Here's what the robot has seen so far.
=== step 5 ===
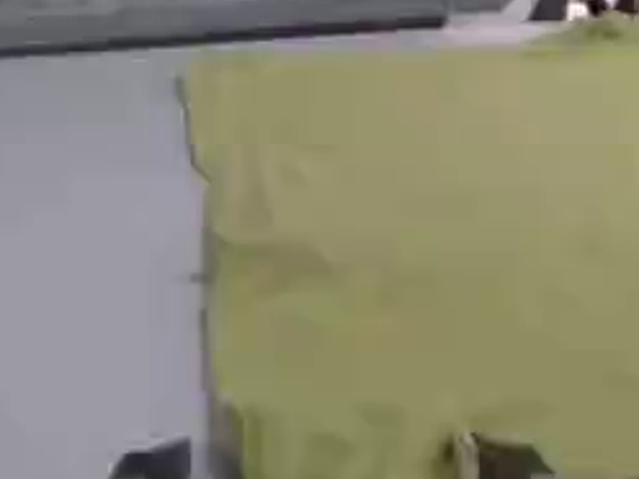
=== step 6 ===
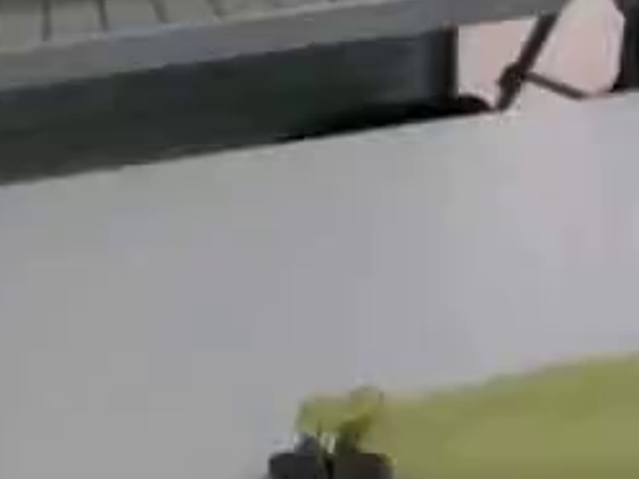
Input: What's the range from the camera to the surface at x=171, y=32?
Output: Approximately 82.8 cm
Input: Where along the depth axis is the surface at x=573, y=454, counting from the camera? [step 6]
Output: Approximately 23.7 cm
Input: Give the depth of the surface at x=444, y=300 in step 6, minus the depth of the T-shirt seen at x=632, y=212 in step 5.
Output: -4.9 cm
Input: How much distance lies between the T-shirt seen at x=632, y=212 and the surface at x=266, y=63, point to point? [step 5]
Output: Approximately 28.4 cm
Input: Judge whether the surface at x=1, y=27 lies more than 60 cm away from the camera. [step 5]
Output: Yes
